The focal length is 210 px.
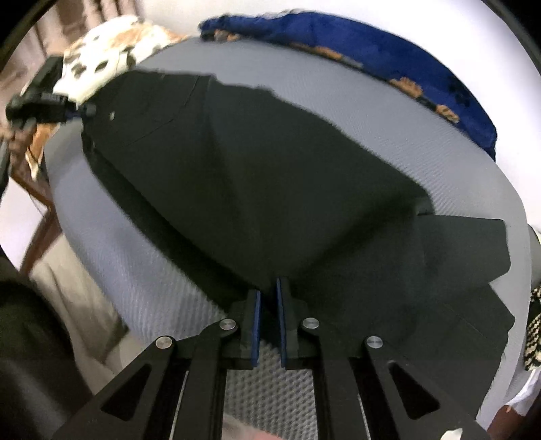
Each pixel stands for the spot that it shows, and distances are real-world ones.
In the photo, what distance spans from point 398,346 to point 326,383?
140 millimetres

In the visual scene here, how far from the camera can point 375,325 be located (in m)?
0.140

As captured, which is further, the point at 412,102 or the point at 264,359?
the point at 412,102

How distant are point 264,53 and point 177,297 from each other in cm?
48.3

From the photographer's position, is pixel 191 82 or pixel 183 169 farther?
pixel 191 82

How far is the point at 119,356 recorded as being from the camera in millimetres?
123

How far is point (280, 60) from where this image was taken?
0.317 m

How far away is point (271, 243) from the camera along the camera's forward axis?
0.158 metres

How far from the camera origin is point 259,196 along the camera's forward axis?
0.564ft

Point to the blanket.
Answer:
[389, 58]

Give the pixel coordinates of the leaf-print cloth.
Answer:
(112,58)

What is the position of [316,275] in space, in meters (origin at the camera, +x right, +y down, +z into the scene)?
(0.036, 0.035, 0.154)

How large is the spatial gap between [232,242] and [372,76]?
0.446 metres

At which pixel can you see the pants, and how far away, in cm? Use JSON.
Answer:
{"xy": [271, 190], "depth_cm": 17.5}

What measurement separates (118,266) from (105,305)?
41mm

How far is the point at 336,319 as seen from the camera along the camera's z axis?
0.465 ft

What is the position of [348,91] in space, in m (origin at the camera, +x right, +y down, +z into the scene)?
(0.132, -0.229, 0.273)

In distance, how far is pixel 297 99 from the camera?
0.253 m

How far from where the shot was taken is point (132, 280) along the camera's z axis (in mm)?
153

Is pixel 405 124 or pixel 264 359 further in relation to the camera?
pixel 405 124
